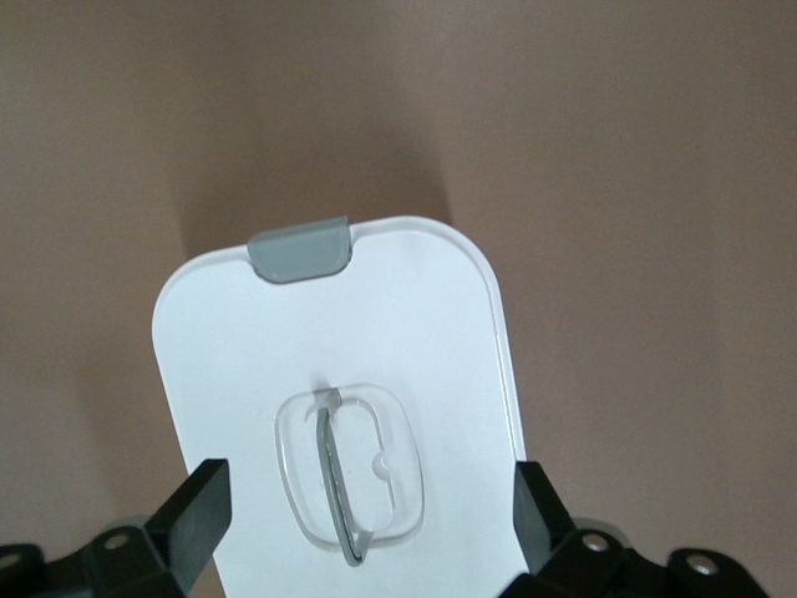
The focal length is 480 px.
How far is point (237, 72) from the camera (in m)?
0.433
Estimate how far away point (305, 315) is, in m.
0.311
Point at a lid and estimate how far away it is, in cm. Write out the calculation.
Pixel: (333, 354)
Edge pixels: (181, 444), (514, 392)
Size in the image = √((514 − 181)² + (444 − 392)²) = 337 px
Actual size ≈ 23.5 cm
Distance = focal length × actual size / size in the image = 480 × 23.5 / 337 = 33.5 cm
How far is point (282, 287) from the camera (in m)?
0.307
